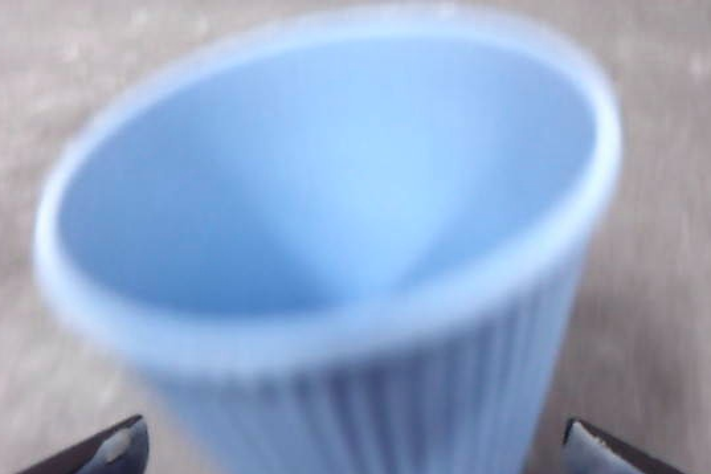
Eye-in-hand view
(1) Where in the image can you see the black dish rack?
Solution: This image doesn't seem to have a black dish rack in it.
(2) Does this frame include the cup? Reply YES or NO.
Solution: YES
